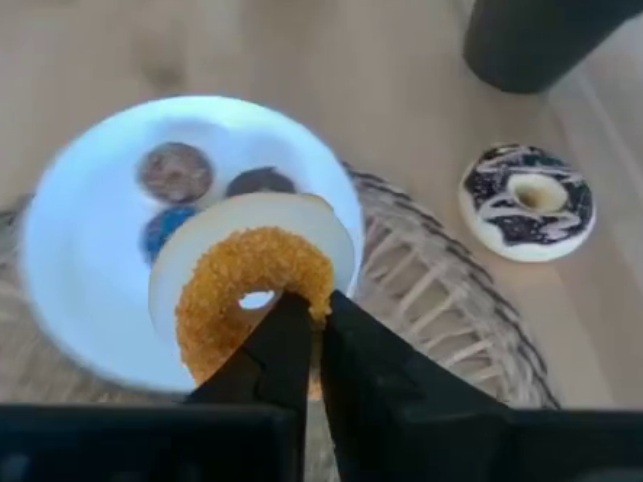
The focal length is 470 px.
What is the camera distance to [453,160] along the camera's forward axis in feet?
1.171

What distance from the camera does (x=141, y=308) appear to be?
0.259 metres

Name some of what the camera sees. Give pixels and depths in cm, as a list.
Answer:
- orange-crumbed donut (243,291): 10.3 cm
- white plate (92,276): 26.2 cm

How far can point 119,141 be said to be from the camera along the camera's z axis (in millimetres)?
297

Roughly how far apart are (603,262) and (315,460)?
23.0 centimetres

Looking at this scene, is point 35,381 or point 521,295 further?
point 521,295

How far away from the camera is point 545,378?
282 millimetres

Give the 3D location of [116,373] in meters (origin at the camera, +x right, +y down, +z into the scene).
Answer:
(-0.101, 0.065, 0.221)

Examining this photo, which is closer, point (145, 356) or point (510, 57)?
point (145, 356)

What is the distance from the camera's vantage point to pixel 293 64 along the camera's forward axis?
0.384 m

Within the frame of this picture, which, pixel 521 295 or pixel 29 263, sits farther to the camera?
pixel 521 295

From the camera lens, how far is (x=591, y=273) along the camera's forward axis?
32.6cm

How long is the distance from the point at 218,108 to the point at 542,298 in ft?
0.794

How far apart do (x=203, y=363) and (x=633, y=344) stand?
0.296 m

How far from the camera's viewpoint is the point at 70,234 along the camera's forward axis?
10.58 inches

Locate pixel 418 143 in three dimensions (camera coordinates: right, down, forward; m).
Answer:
(0.070, -0.072, 0.360)

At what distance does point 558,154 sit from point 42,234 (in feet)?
1.183

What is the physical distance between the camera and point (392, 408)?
6.2cm
